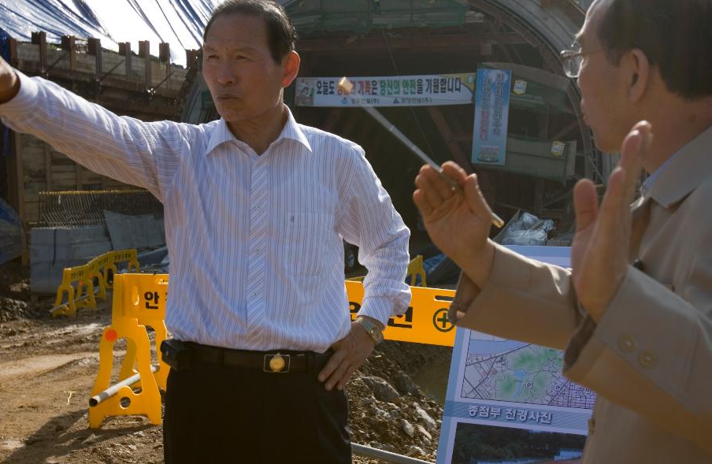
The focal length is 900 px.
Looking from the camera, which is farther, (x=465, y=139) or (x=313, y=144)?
(x=465, y=139)

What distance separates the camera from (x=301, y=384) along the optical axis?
294cm

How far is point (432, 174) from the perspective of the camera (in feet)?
5.89

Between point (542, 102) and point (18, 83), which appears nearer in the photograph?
point (18, 83)

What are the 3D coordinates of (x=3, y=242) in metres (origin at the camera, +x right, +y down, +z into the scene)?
(-6.33, 0.18, 16.16)

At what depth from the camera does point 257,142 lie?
315 centimetres

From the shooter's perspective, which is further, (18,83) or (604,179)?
(604,179)

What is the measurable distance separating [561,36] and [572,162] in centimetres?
297

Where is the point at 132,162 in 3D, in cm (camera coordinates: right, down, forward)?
(-71, -22, 287)

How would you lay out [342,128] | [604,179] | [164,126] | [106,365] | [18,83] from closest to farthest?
[18,83]
[164,126]
[106,365]
[604,179]
[342,128]

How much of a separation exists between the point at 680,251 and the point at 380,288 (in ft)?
6.20

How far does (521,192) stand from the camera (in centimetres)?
1942

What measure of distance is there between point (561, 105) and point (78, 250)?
923 cm

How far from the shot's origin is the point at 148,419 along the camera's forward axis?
266 inches

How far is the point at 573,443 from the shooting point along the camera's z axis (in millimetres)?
3651

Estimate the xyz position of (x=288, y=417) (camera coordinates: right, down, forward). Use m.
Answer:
(-0.22, 0.59, 2.91)

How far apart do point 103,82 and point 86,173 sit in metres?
1.87

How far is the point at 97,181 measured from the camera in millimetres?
18047

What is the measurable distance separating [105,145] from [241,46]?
1.99 ft

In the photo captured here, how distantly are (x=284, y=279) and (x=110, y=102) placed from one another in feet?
53.7

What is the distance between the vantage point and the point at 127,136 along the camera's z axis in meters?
2.84

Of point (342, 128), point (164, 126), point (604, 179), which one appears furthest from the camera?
point (342, 128)

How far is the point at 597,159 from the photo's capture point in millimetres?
15790
